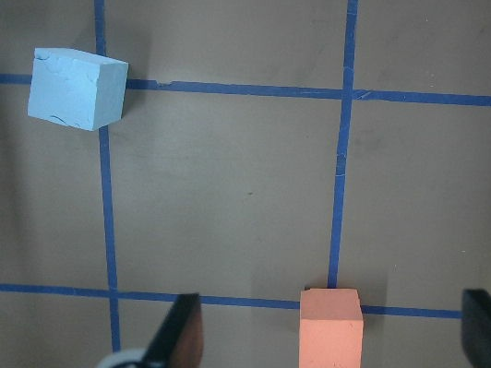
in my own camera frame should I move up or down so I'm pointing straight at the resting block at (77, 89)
up
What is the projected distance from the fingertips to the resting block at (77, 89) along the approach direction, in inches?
about 8.7 inches
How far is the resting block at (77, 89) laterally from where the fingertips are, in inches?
left: 8.1 inches
